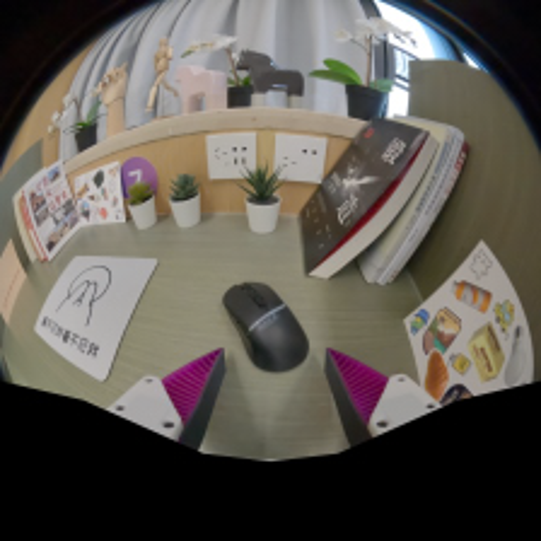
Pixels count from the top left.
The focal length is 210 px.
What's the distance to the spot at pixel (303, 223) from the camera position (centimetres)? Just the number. 35.8
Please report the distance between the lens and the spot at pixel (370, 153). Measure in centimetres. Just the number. 22.6
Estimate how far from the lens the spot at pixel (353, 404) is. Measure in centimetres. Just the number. 7.9
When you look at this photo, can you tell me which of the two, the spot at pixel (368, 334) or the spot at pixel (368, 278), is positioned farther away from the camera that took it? spot at pixel (368, 278)
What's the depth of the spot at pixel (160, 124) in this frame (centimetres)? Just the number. 27.4
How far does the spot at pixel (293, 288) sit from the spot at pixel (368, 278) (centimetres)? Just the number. 10.6
